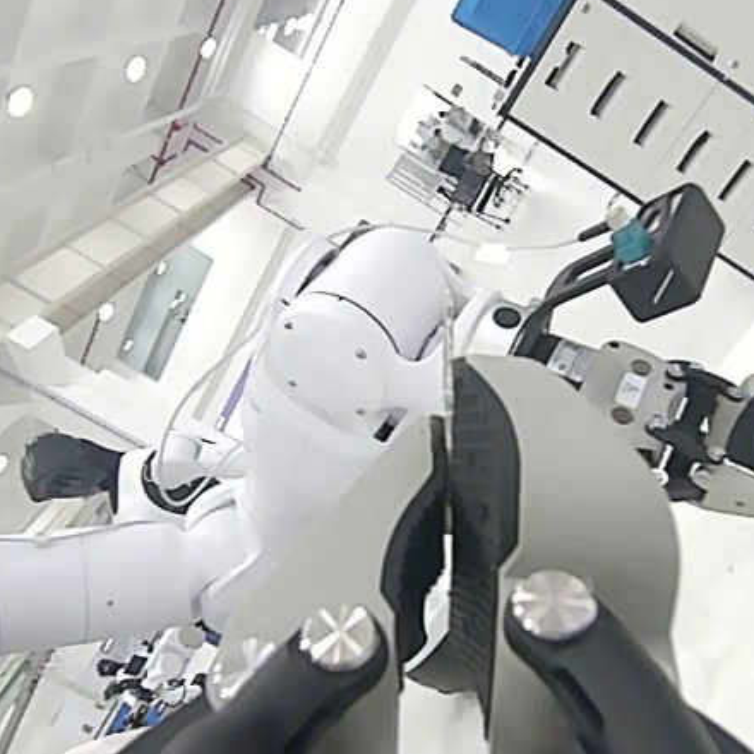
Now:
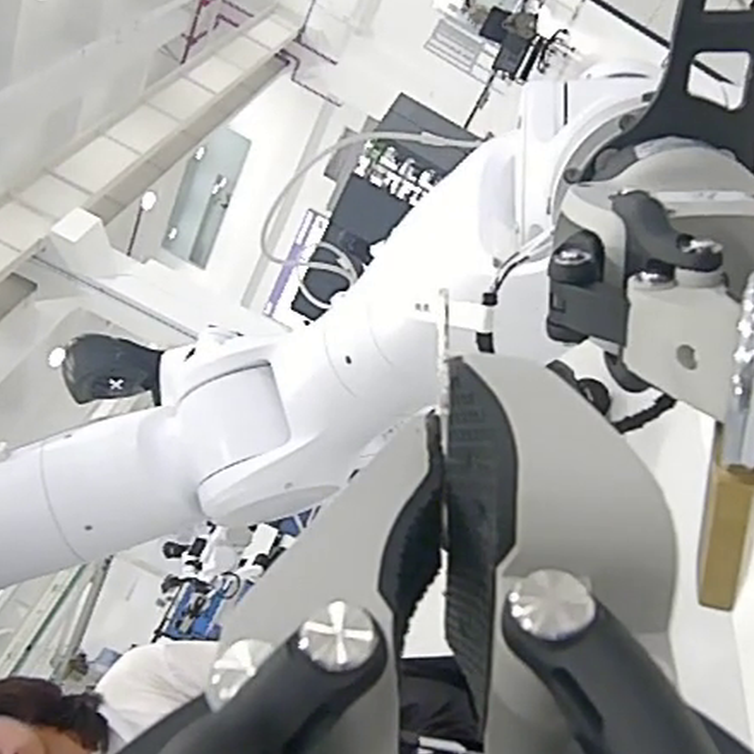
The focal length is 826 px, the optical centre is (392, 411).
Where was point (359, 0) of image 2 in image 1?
[324, 134]
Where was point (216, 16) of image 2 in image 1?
[186, 141]
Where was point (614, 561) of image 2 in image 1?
on the gripper
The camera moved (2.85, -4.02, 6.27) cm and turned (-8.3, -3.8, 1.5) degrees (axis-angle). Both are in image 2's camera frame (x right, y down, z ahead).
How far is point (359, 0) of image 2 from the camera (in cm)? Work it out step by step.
Same point in image 1: (324, 134)
Lens distortion: small
With the camera's turn undone = (324, 134) rotated by (8.3, 3.8, -1.5) degrees = (367, -4)
Disparity in x = 367 - 359 = 8 px, too small to triangulate
Estimated depth: about 578.3 cm
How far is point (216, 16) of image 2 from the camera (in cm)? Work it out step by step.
Same point in image 1: (186, 141)
Lens distortion: small
With the camera's turn undone = (186, 141) rotated by (8.3, 3.8, -1.5) degrees = (224, 11)
Disparity in x = 224 - 216 = 8 px, too small to triangulate
Estimated depth: about 602.6 cm
